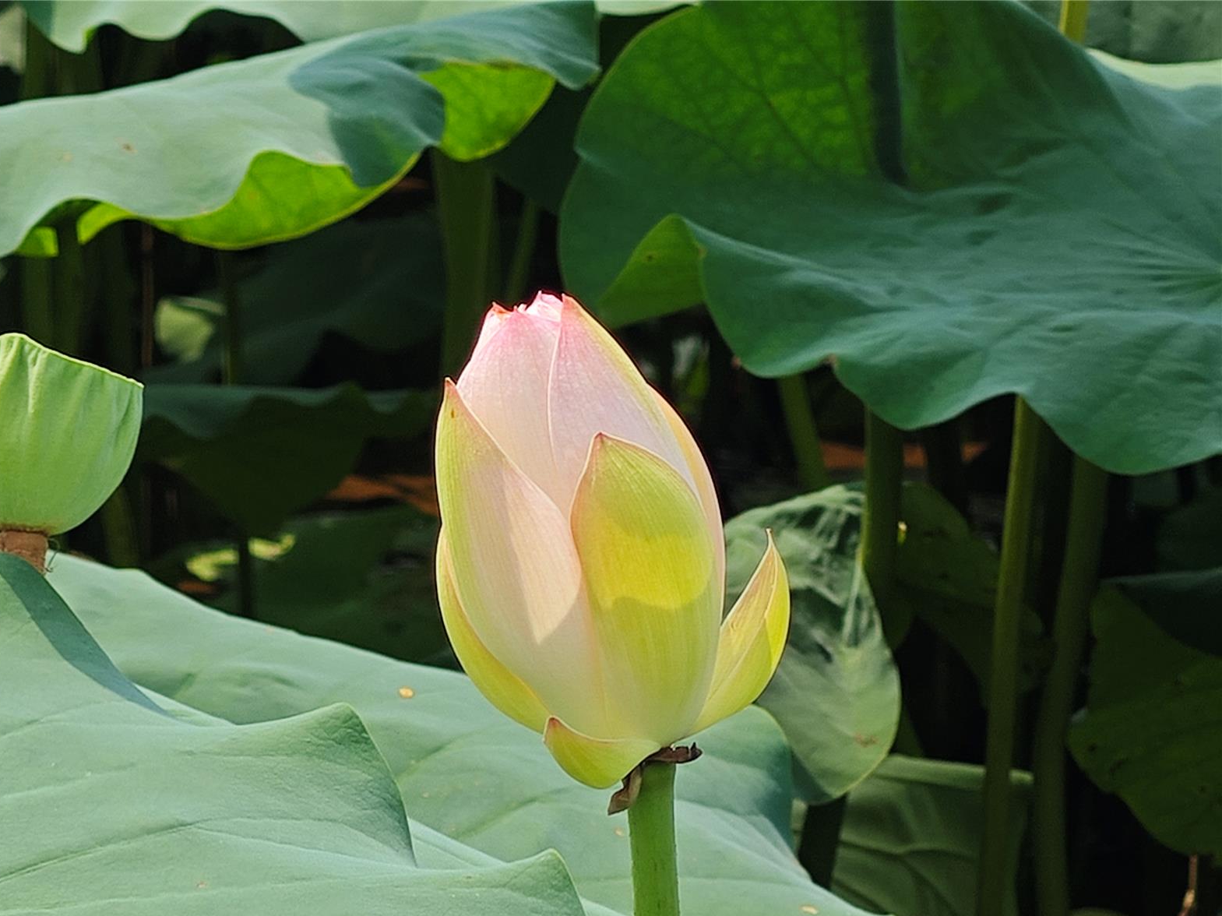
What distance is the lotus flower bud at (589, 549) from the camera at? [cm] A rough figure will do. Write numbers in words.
Sixty-one centimetres
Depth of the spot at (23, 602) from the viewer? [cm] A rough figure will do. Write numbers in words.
Eighty-seven centimetres
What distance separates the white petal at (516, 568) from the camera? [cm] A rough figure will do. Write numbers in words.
Sixty-two centimetres
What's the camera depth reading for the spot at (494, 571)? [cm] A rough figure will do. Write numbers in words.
Sixty-two centimetres
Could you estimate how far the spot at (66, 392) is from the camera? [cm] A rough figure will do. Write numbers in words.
Eighty-two centimetres
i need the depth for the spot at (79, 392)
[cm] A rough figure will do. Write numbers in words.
Eighty-three centimetres
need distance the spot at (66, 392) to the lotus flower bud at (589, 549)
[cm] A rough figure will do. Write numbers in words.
Twenty-seven centimetres
